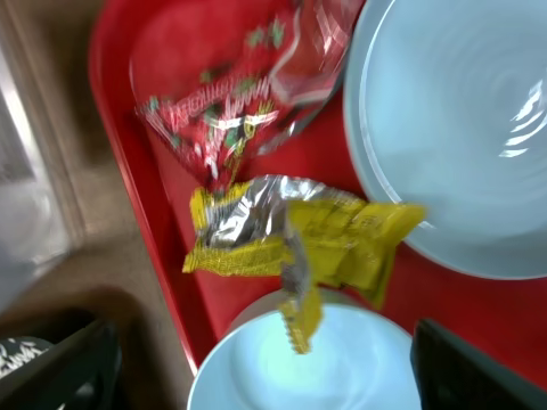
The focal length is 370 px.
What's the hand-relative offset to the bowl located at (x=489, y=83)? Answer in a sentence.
Head 0.112 m right, 0.046 m up and 0.123 m forward.
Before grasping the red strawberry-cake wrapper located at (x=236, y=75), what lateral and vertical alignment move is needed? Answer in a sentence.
It needs 0.013 m left and 0.052 m up.
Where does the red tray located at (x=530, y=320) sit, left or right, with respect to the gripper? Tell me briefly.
My answer: right.
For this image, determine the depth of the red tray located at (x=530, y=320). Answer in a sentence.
I'd estimate 0.216 m.
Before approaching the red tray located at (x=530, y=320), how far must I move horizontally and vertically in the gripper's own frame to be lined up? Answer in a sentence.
To line the gripper up with the red tray located at (x=530, y=320) in its own frame, it should move 0.156 m right and 0.084 m down.
